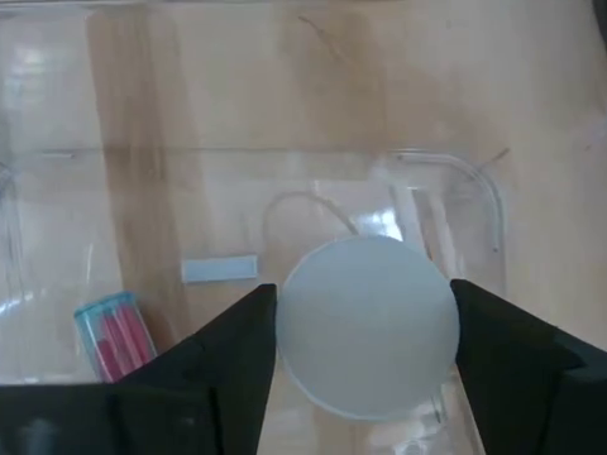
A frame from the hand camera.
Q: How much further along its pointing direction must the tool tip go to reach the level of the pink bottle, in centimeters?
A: 4.2
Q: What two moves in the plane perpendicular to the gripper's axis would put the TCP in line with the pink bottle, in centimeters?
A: 9.0 to the left, then 4.2 down
